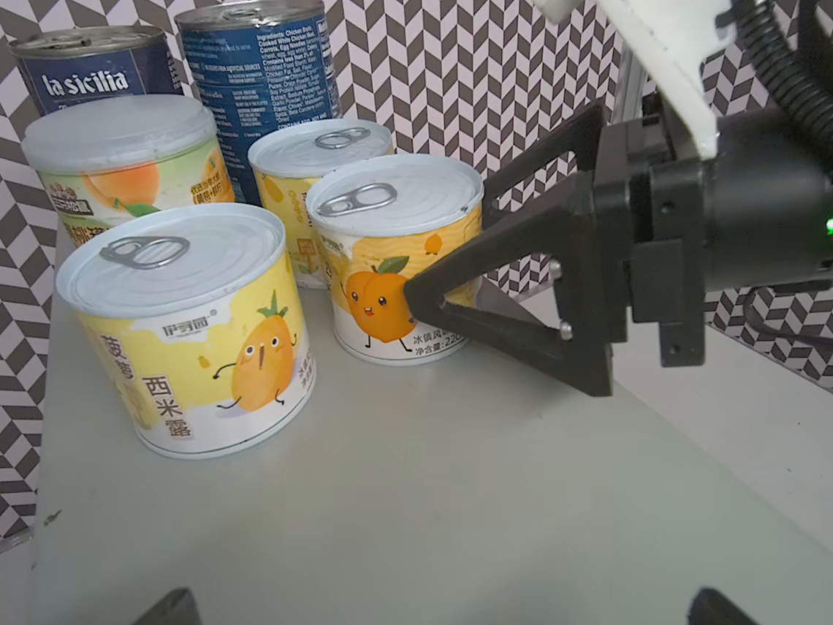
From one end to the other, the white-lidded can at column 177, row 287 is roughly 96 mm.
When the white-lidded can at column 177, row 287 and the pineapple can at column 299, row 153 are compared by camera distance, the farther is the pineapple can.
